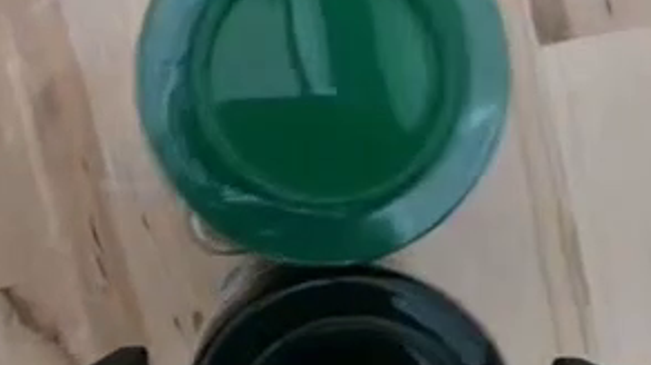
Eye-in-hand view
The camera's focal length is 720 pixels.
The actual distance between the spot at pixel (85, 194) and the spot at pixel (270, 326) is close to twelve centimetres.
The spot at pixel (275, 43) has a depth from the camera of nine centimetres.
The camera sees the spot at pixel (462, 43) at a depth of nine centimetres.
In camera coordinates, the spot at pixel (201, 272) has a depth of nineteen centimetres.
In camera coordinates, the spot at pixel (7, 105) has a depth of nineteen centimetres.
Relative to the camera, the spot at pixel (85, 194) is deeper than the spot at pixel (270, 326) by ten centimetres.
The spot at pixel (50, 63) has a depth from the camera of nineteen centimetres.
